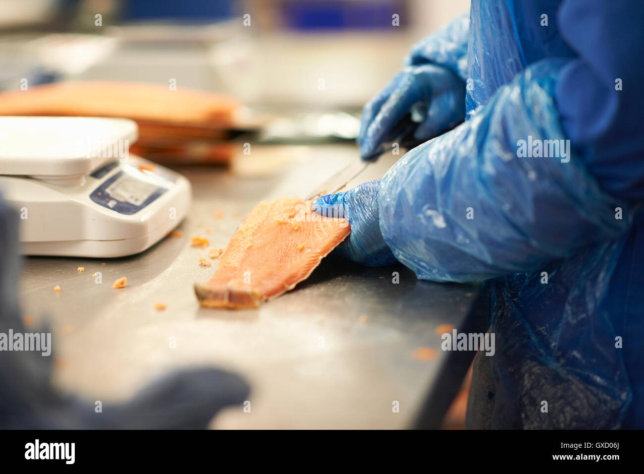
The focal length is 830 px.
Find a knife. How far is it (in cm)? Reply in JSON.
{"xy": [339, 178], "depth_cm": 125.4}
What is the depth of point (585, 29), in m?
0.851
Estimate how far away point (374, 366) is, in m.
0.856
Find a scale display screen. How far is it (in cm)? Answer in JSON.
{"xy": [126, 193], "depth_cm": 113.3}
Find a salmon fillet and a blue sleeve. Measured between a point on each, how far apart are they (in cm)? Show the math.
Salmon fillet: at (270, 254), depth ≈ 102.2 cm
Blue sleeve: at (496, 191), depth ≈ 87.8 cm
Gap in the image plane ≈ 25.8 cm
Depth gap = 102.2 - 87.8 = 14.4 cm
Total distance = √(gap in the image plane² + depth gap²) = √(25.8² + 14.4²) = 29.5 cm
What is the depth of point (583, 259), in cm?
97.0
